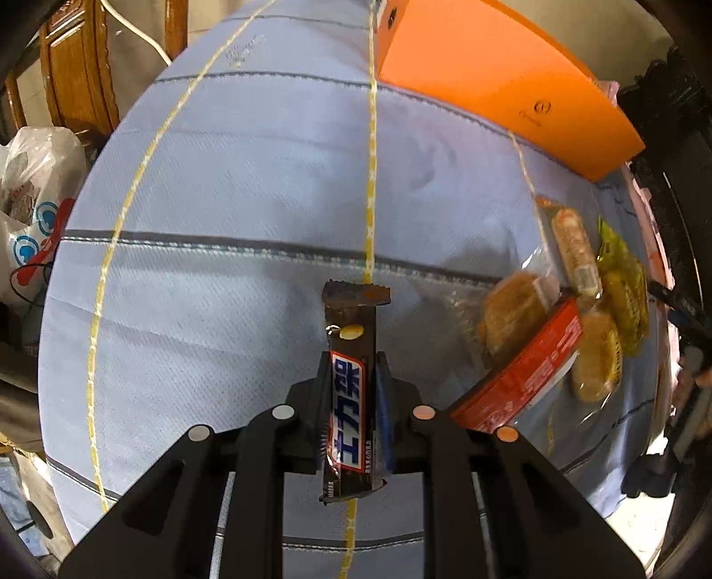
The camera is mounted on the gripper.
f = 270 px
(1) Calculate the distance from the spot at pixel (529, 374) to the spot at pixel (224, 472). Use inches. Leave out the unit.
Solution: 5.3
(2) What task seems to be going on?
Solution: Picking up a snack bar
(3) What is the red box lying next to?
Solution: The red box is next to several wrapped snacks on the right side of the table.
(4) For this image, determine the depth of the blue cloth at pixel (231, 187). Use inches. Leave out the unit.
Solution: 5.3
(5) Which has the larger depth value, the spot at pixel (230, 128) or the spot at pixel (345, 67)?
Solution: spot at pixel (345, 67)
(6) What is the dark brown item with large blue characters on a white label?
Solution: It is a wrapped chocolate bar.
